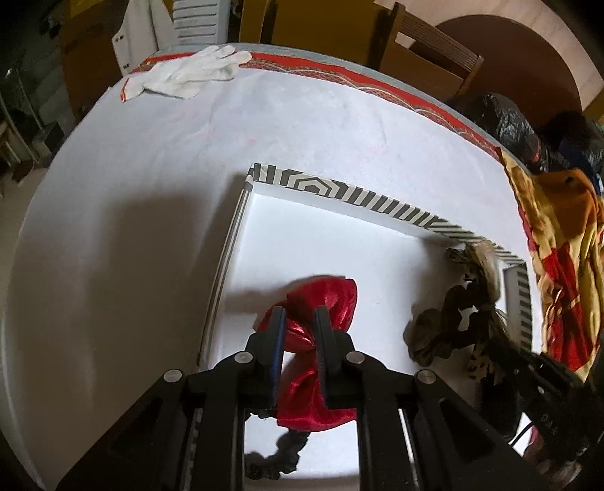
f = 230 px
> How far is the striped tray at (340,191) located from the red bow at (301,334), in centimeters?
Roughly 9.9 centimetres.
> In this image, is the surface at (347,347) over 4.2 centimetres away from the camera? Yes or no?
Yes.
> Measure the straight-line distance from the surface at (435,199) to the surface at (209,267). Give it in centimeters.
Roughly 23.7 centimetres.
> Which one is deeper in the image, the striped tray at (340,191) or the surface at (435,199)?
The surface at (435,199).
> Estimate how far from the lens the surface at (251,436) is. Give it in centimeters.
Roughly 11.5 centimetres.
